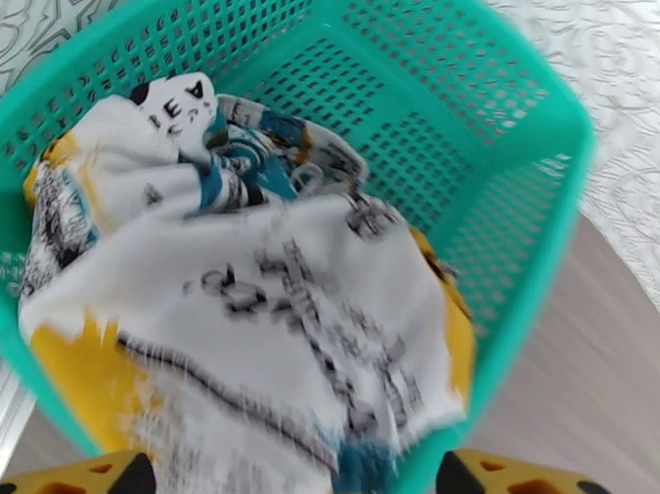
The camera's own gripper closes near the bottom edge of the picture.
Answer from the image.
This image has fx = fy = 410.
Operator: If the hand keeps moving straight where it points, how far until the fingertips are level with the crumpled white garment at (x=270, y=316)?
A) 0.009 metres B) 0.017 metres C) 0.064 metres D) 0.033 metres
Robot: C) 0.064 metres
